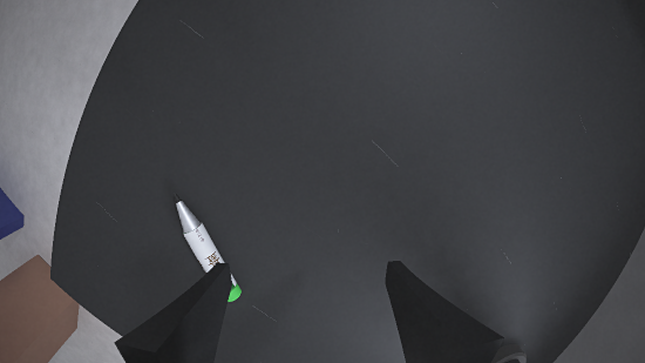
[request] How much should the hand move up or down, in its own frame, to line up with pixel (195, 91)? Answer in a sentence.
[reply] It's 3.4 inches up.
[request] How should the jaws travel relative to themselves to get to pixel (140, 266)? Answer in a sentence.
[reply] Pixel (140, 266) is 5.7 inches left, 2.0 inches down and 2.9 inches forward.
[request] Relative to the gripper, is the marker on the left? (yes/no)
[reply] yes
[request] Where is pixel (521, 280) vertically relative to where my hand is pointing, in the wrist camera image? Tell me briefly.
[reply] Around 3.2 inches down, I think.
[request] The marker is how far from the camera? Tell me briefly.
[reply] About 7.2 inches from the camera.
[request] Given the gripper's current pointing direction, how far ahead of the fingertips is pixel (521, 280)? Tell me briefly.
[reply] Pixel (521, 280): 3.0 inches.
